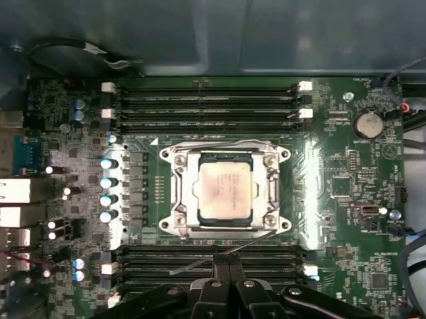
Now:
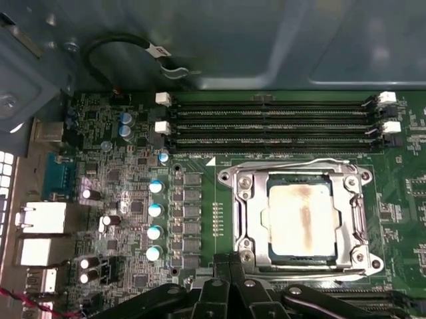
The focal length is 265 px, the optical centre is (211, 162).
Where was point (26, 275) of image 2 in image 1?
[6, 233]
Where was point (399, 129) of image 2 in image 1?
[311, 116]
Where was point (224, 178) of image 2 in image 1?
[165, 155]
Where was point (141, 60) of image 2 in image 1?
[84, 55]
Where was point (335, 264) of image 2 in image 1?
[250, 225]
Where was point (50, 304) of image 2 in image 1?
[27, 254]
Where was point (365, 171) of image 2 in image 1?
[284, 150]
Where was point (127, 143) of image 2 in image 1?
[82, 125]
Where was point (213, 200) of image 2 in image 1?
[155, 174]
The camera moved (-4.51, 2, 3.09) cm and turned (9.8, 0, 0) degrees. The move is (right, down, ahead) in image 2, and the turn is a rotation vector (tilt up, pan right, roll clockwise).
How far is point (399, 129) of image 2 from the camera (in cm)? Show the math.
Same point in image 1: (311, 116)
Lens distortion: small
Without the rotation = (311, 116) rotated by (-9.8, 0, 0) degrees = (310, 162)
Shift in x = 310 - 399 = -89 px
Pixels from centre = 310 - 211 = 99 px
Depth = (focal length * move right - pixels from centre * move ahead) / shift = (265 * (-4.51) - 99 * 3.09) / (-89) = (-1195.15 - 305.91) / (-89) = -1501.06 / (-89) = 16.9 cm
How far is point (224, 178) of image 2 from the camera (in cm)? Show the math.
Same point in image 1: (165, 155)
Lens distortion: small
Without the rotation = (165, 155) rotated by (-9.8, 0, 0) degrees = (165, 201)
Shift in x = 165 - 224 = -59 px
Pixels from centre = 165 - 211 = -46 px
Depth = (focal length * move right - pixels from centre * move ahead) / shift = (265 * (-4.51) - (-46) * 3.09) / (-59) = (-1195.15 - (-142.14)) / (-59) = -1053.01 / (-59) = 17.8 cm
